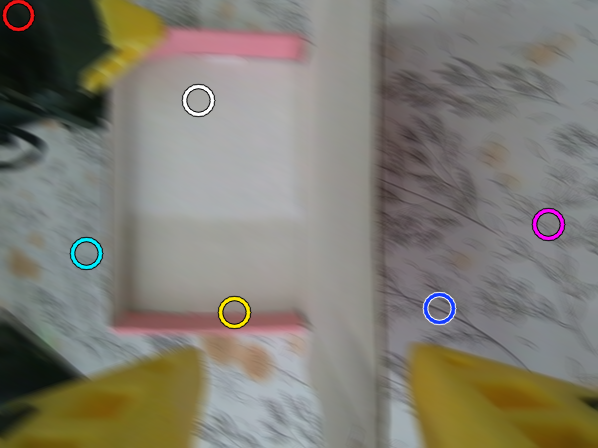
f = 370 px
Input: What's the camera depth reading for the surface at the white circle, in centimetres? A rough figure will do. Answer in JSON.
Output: {"estimate_cm": 27}
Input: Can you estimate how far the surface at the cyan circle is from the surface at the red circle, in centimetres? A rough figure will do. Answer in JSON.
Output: {"estimate_cm": 26}
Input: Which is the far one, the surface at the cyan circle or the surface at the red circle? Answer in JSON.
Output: {"estimate": "surface at the cyan circle"}
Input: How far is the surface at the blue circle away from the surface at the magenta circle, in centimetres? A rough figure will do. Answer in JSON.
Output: {"estimate_cm": 8}
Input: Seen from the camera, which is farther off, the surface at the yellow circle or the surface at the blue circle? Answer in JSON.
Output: {"estimate": "surface at the yellow circle"}
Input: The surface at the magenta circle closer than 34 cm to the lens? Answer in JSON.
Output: {"estimate": true}
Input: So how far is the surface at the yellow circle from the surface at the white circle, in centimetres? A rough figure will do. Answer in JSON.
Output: {"estimate_cm": 16}
